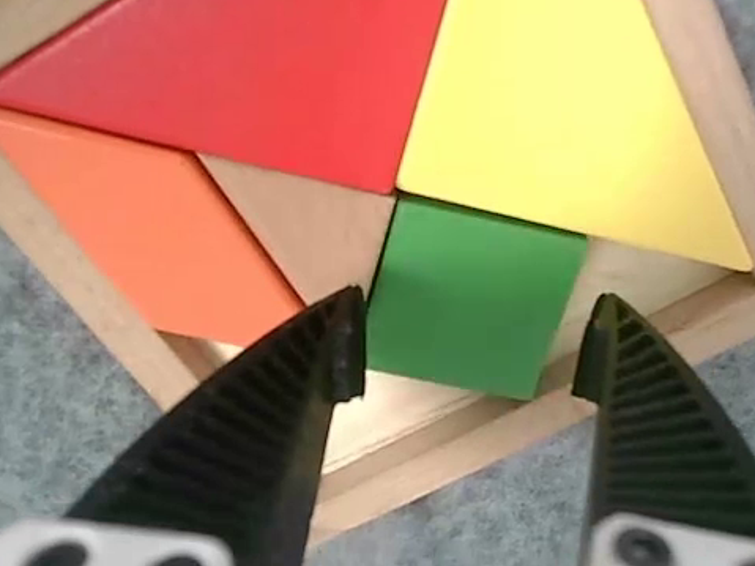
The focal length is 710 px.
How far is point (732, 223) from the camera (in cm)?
13.6
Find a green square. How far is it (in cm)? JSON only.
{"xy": [473, 295], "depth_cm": 13.7}
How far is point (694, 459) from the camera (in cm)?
8.7
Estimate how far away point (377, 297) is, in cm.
13.6
